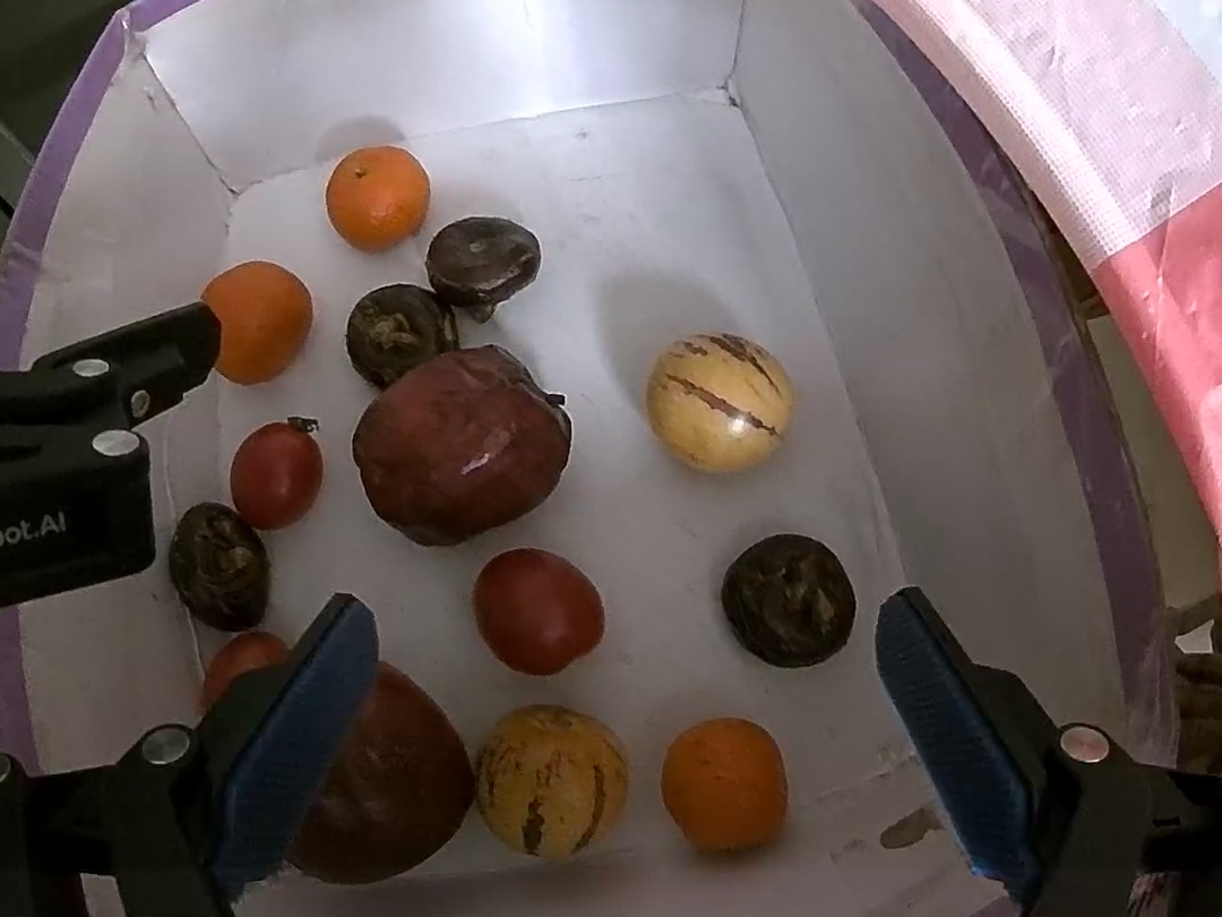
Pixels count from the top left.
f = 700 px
Tell me if the tan striped fruit at (717,393) would slide into a 20 mm opening without touching the sides. Reply YES or NO.
=> NO.
distance from the tan striped fruit at (717,393) to the orange fruit at (378,194)? Use millimeters. Roughly is fine. Digits only.
=> 143
